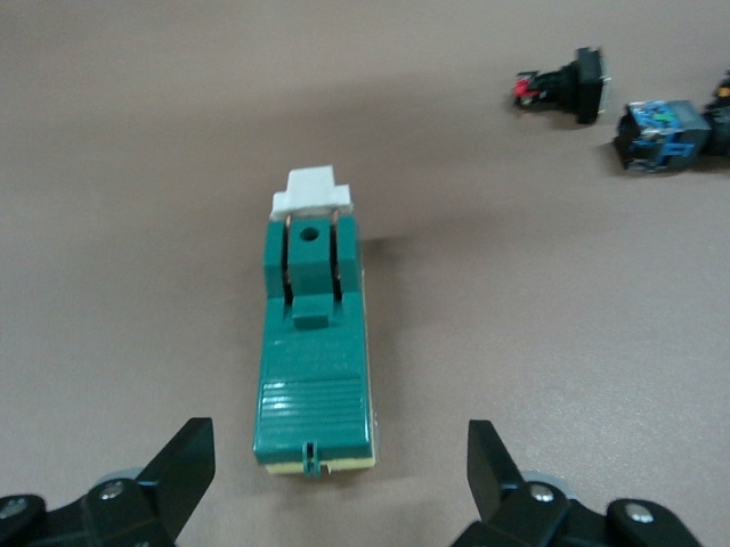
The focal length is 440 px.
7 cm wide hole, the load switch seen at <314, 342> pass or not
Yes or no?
yes

